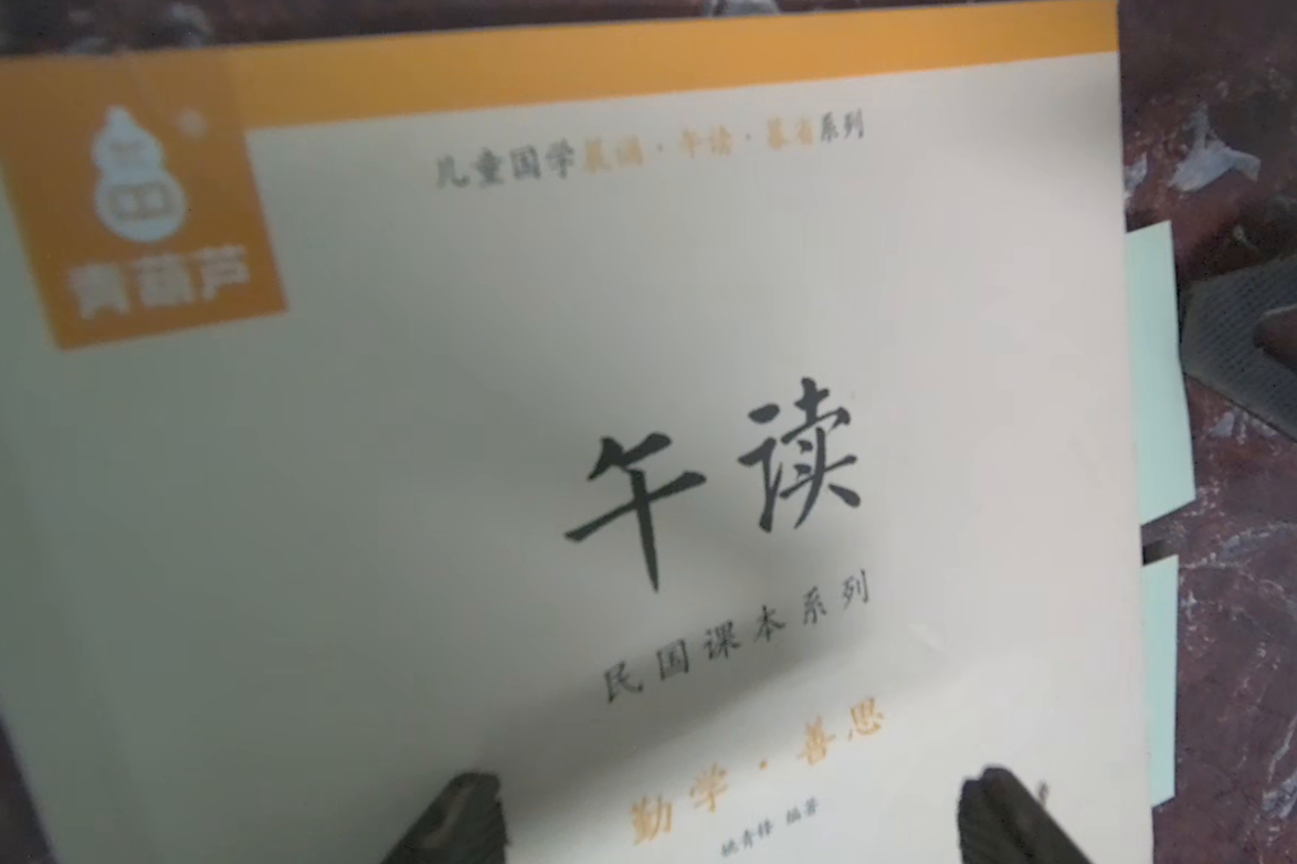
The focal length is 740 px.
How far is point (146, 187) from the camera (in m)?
0.076
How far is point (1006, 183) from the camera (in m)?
0.120
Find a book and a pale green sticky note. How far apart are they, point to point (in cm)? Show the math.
Book: at (528, 401), depth ≈ 9.3 cm
Pale green sticky note: at (1155, 309), depth ≈ 14.0 cm
Difference in the image plane ≈ 10.7 cm
Depth difference = 14.0 − 9.3 = 4.7 cm
Straight-line distance = √(difference in the image plane² + depth difference²) = √(10.7² + 4.7²) = 11.7 cm
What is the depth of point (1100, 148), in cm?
12.7
